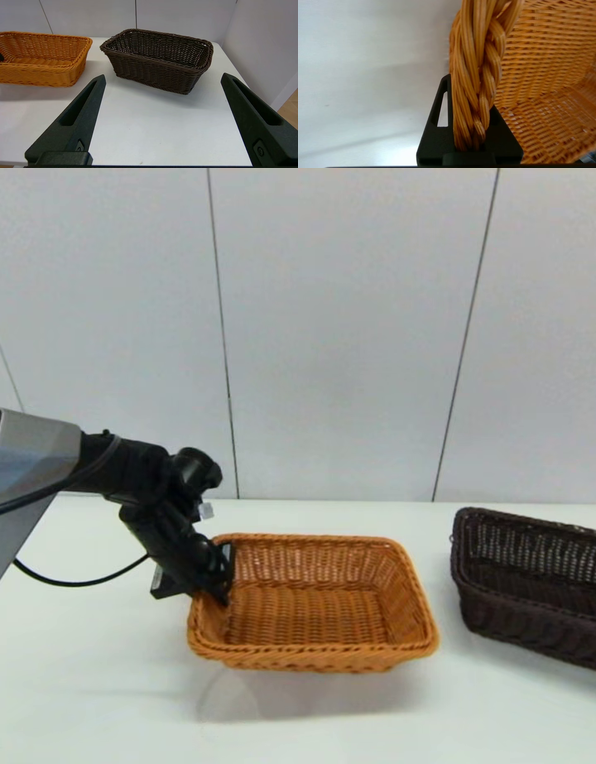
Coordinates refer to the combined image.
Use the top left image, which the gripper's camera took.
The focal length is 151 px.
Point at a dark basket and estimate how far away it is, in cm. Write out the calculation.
Pixel: (158, 72)
Endpoints: (100, 47), (207, 70)
Apparent span = √((207 − 100)² + (70 − 47)²) = 109 px
Actual span ≈ 26.8 cm
Depth = focal length × actual span ÷ apparent span = 151 × 26.8 ÷ 109 = 37.1 cm
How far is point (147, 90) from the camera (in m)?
0.40
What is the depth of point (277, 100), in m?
0.38
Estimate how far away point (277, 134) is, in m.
0.07
